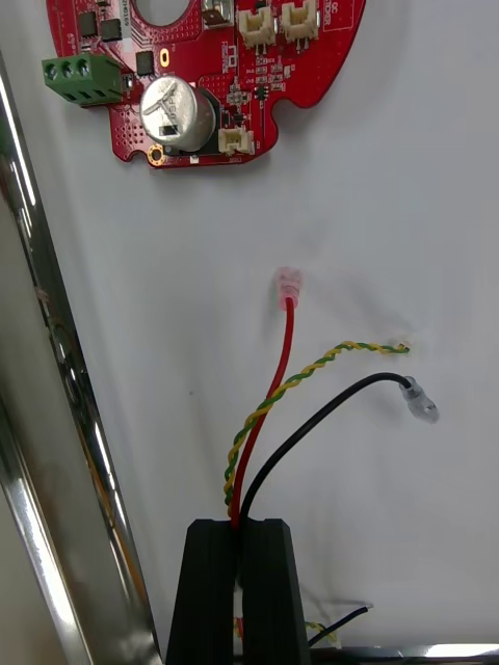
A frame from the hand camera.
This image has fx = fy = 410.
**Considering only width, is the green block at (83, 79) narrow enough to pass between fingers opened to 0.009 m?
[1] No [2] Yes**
1

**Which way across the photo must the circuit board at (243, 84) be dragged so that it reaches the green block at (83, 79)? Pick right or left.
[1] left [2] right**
1

